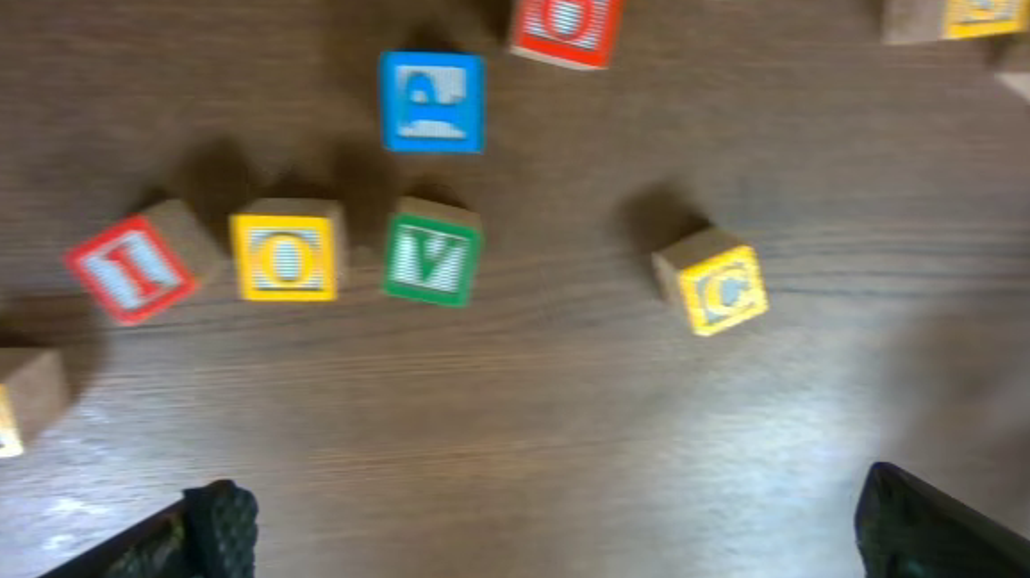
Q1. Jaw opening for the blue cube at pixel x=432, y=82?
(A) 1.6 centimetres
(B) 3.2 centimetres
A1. B

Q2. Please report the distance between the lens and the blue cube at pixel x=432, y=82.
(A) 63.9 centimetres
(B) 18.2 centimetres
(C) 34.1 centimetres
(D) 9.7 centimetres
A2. B

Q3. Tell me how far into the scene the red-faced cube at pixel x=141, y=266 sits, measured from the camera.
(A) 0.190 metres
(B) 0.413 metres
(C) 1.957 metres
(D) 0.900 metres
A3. A

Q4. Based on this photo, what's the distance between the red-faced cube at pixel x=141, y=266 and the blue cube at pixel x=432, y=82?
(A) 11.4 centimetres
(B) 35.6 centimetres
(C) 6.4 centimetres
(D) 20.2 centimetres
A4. A

